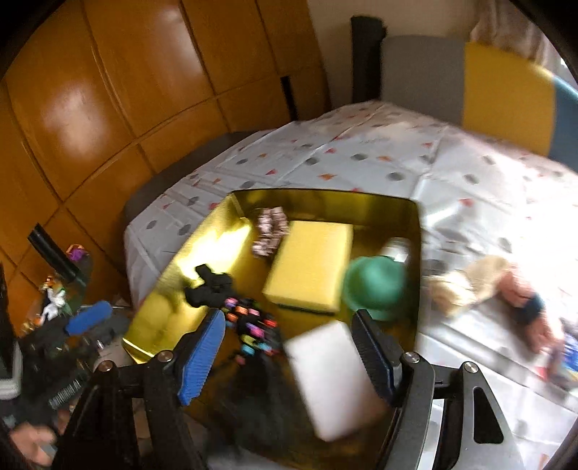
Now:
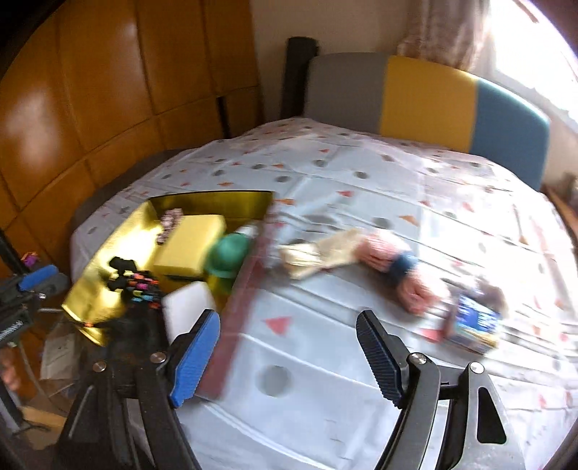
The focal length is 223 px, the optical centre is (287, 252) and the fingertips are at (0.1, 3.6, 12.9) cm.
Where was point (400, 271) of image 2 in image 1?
[534, 310]
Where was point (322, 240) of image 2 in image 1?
[468, 268]
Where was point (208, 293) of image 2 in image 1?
[350, 336]
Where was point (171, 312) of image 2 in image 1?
[305, 368]
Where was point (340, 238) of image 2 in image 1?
[489, 270]
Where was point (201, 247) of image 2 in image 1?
[332, 272]
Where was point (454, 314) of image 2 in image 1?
[560, 353]
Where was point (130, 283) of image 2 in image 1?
[230, 317]
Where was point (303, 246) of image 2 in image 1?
[456, 276]
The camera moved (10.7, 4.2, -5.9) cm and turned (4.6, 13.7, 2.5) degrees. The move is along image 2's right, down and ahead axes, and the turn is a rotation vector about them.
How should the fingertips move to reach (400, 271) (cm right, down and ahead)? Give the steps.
Same point in image 1: (534, 310)
Lens distortion: too large to triangulate
Depth ≈ 23.1 cm
Right of the camera ≈ 12.9 cm
Down from the camera ≈ 2.1 cm
From the fingertips = (right, down, depth) − fingertips = (12.9, 2.1, 23.1) − (0.1, 3.6, 12.9) = (12.8, -1.5, 10.2) cm
If I closed now, would that point be between the fingertips? no
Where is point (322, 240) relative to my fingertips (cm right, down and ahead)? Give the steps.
Same point in image 1: (468, 268)
Lens distortion: too large to triangulate
Depth ≈ 27.9 cm
Right of the camera = (x − centre x) × depth / focal length = (322 − 287) × 27.9 / 223 = 4.4 cm
Down from the camera = (y − centre y) × depth / focal length = (240 − 252) × 27.9 / 223 = -1.5 cm
From the fingertips = (right, down, depth) − fingertips = (4.4, -1.5, 27.9) − (0.1, 3.6, 12.9) = (4.3, -5.1, 15.0) cm
If I closed now, would that point be between the fingertips? no
